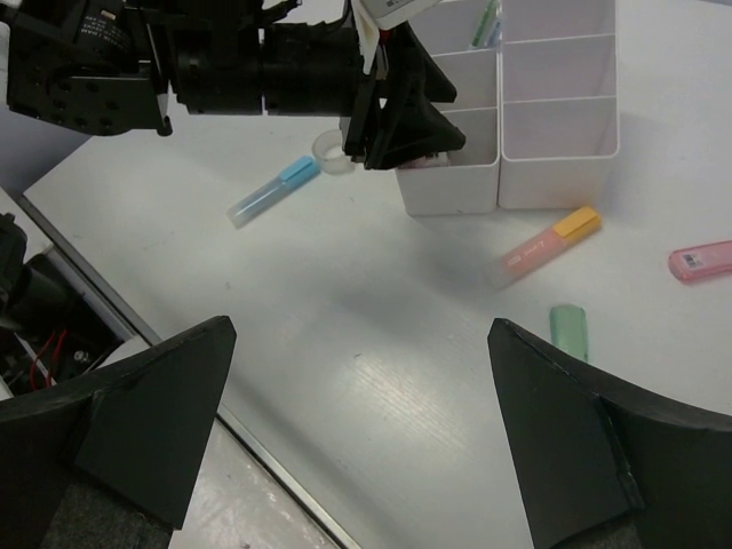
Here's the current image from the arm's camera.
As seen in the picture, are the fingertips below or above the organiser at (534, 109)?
below

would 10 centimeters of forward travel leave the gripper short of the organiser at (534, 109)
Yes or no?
yes

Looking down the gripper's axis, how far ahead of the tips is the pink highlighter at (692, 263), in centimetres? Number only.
15.8

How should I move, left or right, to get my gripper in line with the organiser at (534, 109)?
right

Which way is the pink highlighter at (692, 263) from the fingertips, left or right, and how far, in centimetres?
right: 26.3

